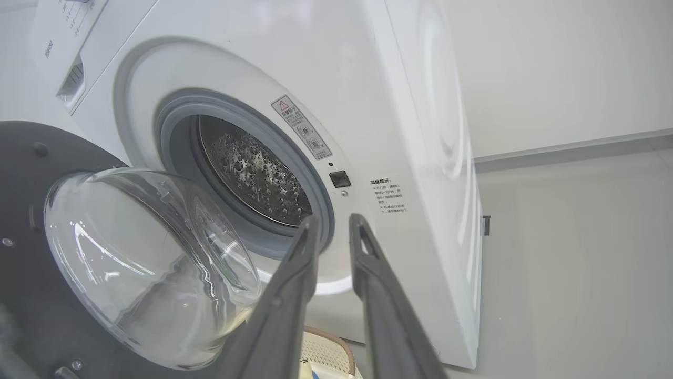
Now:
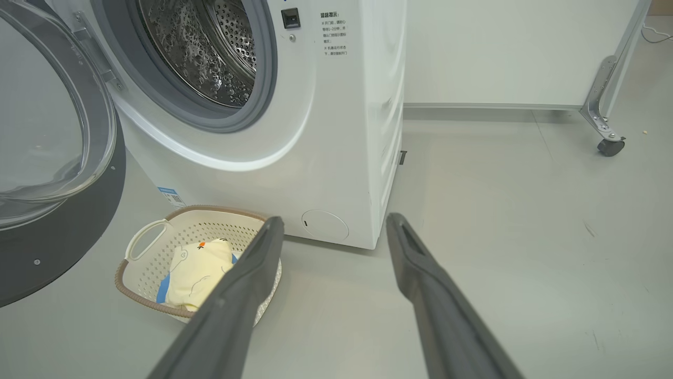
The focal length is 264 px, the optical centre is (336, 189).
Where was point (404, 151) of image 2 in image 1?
[486, 217]
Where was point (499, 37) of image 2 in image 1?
[580, 71]
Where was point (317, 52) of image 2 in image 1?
[373, 208]
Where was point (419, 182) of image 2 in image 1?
[514, 259]
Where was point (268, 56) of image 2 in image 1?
[323, 207]
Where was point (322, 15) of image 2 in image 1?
[372, 182]
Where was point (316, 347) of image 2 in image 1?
out of view
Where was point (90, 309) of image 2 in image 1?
out of view
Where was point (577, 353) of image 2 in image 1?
out of view
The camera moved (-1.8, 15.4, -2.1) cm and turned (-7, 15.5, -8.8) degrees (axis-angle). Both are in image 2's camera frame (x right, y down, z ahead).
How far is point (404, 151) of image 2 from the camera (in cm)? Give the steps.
In image 1: (486, 217)
Lens distortion: small
With the camera's turn undone = (486, 217) rotated by (7, -15.5, 8.8) degrees = (399, 198)
Parallax in y = 198 − 151 = 47 px
Pixels from centre = 198 − 189 = 9 px
Depth = (focal length × move down − pixels from centre × move ahead) ÷ parallax = (264 × 15.4 − 9 × (-2.1)) ÷ 47 = (4065.6 − (-18.9)) ÷ 47 = 4084.5 ÷ 47 = 86.9 cm
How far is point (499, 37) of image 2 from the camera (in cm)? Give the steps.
In image 1: (580, 71)
Lens distortion: too large to triangulate
Estimated depth ≈ 75.7 cm
